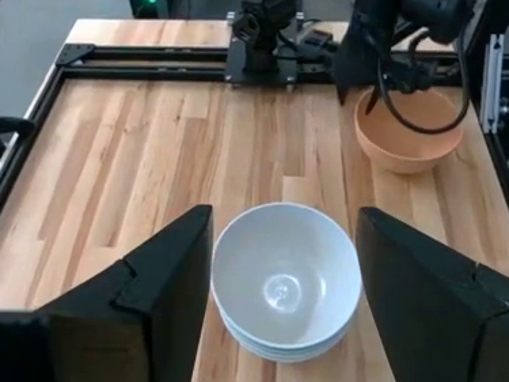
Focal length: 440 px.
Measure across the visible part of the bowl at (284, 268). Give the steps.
Actual size ≈ 15.2 cm
Edge pixels: (286, 203), (286, 360)
Apparent size = 360 − 203 = 157 px
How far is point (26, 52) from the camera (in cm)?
233.6
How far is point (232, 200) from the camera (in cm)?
64.0
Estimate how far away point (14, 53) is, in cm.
233.0
